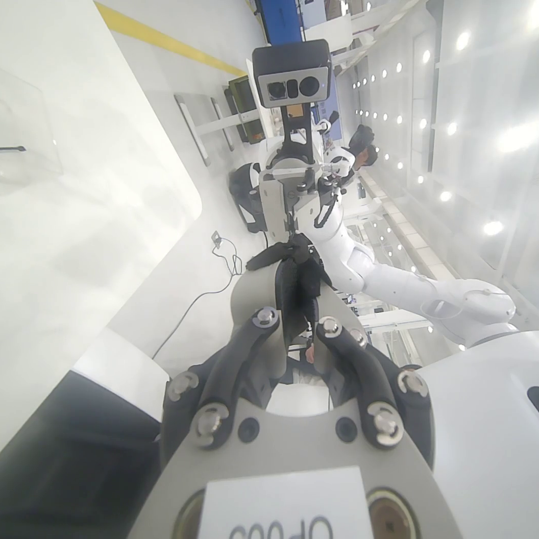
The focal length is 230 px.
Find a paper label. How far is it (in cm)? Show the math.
Position in the image: (279, 503)
Edges: (202, 502), (366, 502)
Size in the image = 366 - 202 = 164 px
Physical size ≈ 3.3 cm
Depth = focal length * physical size / size in the image = 230 * 3.3 / 164 = 4.6 cm
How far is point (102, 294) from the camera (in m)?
0.31
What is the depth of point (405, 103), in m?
5.73
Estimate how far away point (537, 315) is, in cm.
375.7
